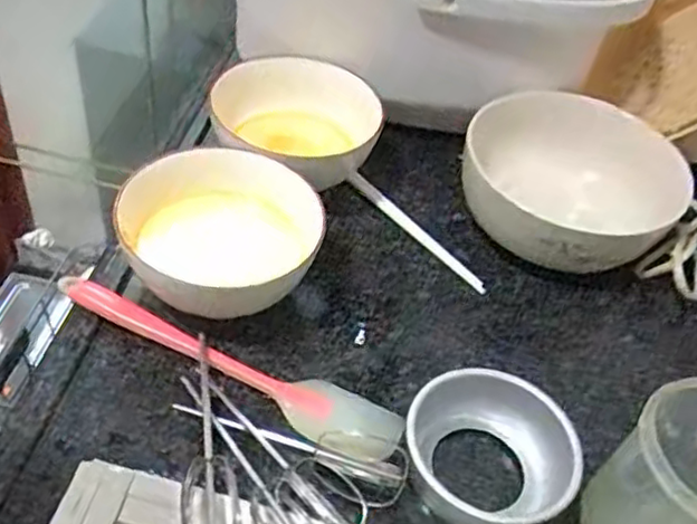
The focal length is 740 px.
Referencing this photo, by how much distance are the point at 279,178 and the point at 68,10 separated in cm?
87.0

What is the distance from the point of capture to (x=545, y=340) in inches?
24.10

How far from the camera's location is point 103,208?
1338 mm

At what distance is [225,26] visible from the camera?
3.845ft

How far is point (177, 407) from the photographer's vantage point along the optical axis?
50.0 cm

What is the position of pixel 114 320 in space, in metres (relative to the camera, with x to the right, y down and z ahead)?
(-0.174, 0.043, 0.536)

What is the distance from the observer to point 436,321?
1.997 feet

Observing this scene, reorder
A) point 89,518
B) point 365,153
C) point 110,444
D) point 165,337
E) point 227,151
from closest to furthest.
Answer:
1. point 89,518
2. point 110,444
3. point 165,337
4. point 227,151
5. point 365,153

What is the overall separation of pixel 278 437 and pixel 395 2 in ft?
1.330

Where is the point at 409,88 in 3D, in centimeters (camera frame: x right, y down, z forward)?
(6.3, -18.2, 80.3)

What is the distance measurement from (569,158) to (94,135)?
88.4 centimetres

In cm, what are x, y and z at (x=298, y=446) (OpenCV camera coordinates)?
(-3.3, 12.4, 48.4)

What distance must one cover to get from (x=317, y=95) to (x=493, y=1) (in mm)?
167

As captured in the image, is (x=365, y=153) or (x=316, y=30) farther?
(x=316, y=30)

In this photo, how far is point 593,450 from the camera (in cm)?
54.2

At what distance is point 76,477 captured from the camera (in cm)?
45.0

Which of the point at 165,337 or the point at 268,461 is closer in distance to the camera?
the point at 268,461

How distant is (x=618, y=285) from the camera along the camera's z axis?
654 mm

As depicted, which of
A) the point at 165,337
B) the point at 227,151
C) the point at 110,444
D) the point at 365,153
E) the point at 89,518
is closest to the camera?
the point at 89,518

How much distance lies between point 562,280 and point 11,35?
1.135 meters

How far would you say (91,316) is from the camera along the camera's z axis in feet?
1.759

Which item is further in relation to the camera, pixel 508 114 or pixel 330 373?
pixel 508 114

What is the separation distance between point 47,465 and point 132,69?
85.4 centimetres
